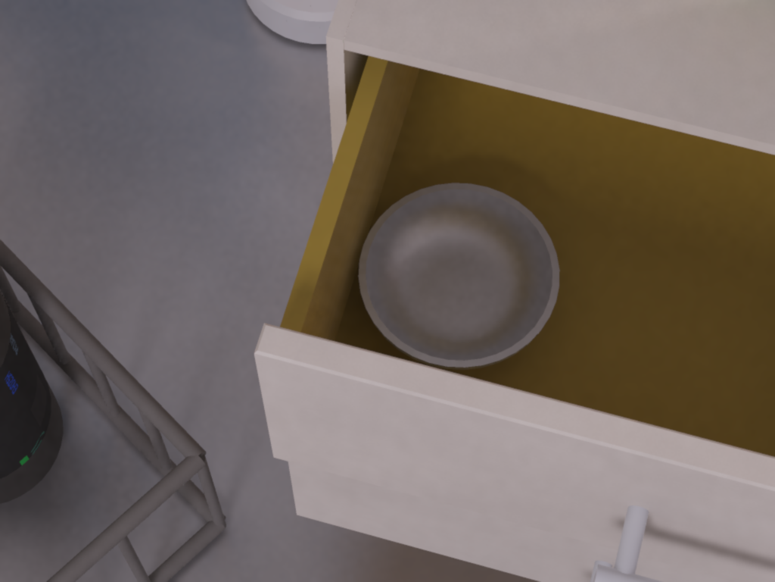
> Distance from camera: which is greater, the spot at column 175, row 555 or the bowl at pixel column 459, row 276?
the spot at column 175, row 555
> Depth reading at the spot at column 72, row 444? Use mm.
~998 millimeters
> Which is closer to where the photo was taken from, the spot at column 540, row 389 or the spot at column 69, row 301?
the spot at column 540, row 389
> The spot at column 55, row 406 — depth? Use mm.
~982 millimeters
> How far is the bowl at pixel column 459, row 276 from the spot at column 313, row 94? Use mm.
~381 millimeters
